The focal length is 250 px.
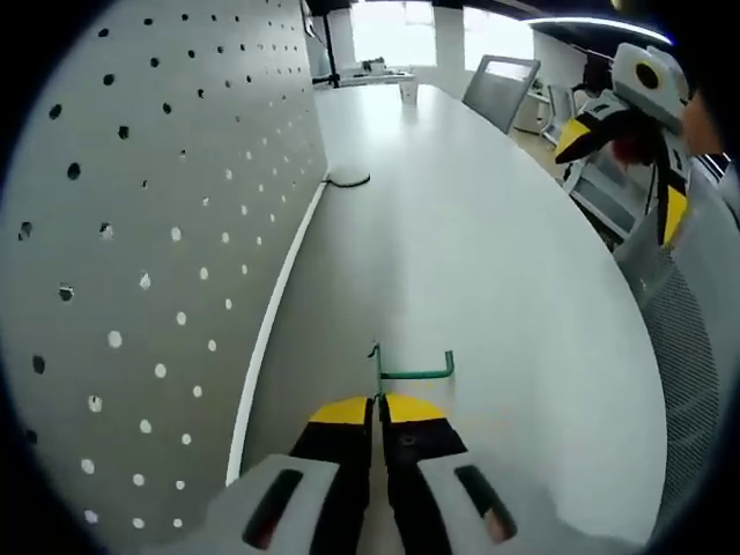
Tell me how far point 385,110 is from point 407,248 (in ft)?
1.999

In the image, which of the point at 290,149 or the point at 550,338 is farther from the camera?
the point at 290,149

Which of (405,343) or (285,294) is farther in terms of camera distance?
(285,294)

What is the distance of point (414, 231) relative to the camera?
0.219 meters

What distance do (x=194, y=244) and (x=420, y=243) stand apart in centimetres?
17.2

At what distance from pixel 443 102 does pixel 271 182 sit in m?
0.867

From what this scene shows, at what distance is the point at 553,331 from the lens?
0.143 metres

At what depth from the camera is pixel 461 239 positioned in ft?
0.686

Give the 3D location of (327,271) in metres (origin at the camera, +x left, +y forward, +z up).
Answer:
(0.037, 0.196, 0.009)

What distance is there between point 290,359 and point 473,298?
13.5 centimetres

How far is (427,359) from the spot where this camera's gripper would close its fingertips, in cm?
4.1

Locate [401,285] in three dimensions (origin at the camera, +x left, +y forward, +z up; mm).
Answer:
(-22, 182, -2)

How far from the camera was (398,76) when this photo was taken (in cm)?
228.2

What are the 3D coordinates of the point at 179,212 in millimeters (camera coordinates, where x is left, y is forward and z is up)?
(84, 79, 31)

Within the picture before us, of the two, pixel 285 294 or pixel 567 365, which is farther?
pixel 285 294

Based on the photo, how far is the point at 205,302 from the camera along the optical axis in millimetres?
99

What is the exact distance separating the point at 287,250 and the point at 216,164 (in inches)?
4.09

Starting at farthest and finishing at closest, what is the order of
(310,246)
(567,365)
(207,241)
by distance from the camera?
(310,246) > (567,365) > (207,241)

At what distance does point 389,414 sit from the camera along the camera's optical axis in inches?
3.37

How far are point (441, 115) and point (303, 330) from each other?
2.164 ft

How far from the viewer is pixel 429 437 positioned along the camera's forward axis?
0.219 feet

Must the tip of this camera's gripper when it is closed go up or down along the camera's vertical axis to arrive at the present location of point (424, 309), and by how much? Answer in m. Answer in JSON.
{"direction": "up", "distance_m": 0.032}

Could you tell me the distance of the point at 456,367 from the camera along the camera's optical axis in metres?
0.138

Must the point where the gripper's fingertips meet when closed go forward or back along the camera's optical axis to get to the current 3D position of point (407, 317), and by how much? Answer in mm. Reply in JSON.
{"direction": "forward", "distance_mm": 40}

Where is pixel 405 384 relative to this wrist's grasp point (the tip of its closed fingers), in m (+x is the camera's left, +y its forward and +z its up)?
(-0.022, 0.010, -0.009)

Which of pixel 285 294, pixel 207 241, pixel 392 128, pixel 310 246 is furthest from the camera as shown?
pixel 392 128

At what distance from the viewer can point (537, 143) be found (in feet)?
8.137
